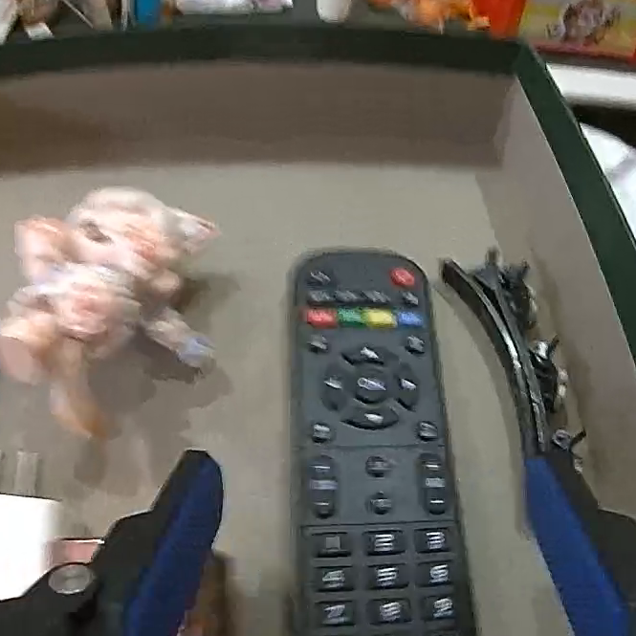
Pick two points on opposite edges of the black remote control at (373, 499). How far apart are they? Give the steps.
True size ≈ 4.2 cm
Edges: (294, 510), (454, 488)
Size in the image = √((454 - 294)² + (510 - 488)²) = 162 px
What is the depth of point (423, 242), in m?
0.22
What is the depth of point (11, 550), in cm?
11.7
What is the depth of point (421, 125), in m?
0.24
